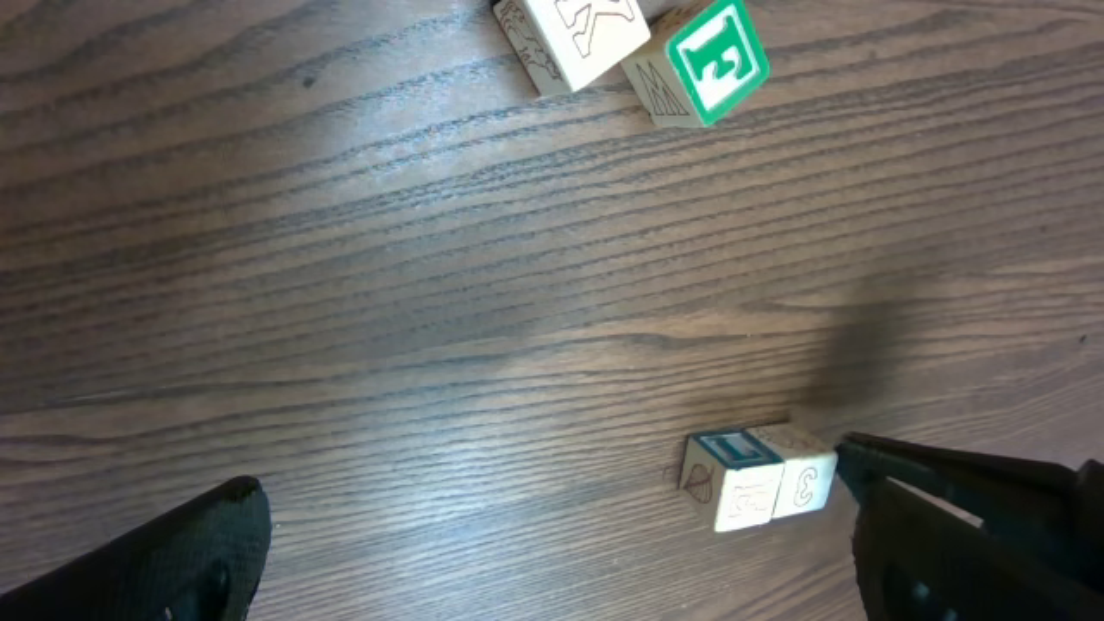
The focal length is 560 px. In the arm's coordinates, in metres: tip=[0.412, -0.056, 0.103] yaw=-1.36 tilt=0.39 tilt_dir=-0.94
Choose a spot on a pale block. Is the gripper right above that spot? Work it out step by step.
Pale block: at (806, 454)
Where the gripper would land: (438, 319)
Gap right in the picture ≈ 0.152 m
Gap up in the picture ≈ -0.069 m
Picture right, in the arm's axes = (cos(yaw), sin(yaw)) = (cos(-1.36), sin(-1.36)) = (0.209, -0.978)
Picture up, in the arm's axes = (-sin(yaw), cos(yaw)) = (0.978, 0.209)
Move = gap right × picture right + gap up × picture up = 0.152 × (0.209, -0.978) + (-0.069) × (0.978, 0.209) = (-0.036, -0.163) m
Goal = tip + move = (0.412, -0.056) + (-0.036, -0.163) = (0.376, -0.219) m
Length of the move = √((-0.036)² + (-0.163)²) = 0.167 m
Lined up (within 0.02 m)? 0.167 ≥ 0.02, so no
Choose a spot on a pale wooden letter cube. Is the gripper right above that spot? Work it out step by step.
Pale wooden letter cube: at (730, 482)
Where the gripper would land: (438, 319)
Gap right in the picture ≈ 0.110 m
Gap up in the picture ≈ -0.073 m
Picture right, in the arm's axes = (cos(yaw), sin(yaw)) = (cos(-1.36), sin(-1.36)) = (0.209, -0.978)
Picture up, in the arm's axes = (-sin(yaw), cos(yaw)) = (0.978, 0.209)
Move = gap right × picture right + gap up × picture up = 0.110 × (0.209, -0.978) + (-0.073) × (0.978, 0.209) = (-0.048, -0.123) m
Goal = tip + move = (0.412, -0.056) + (-0.048, -0.123) = (0.364, -0.179) m
Length of the move = √((-0.048)² + (-0.123)²) = 0.132 m
Lined up (within 0.02 m)? 0.132 ≥ 0.02, so no
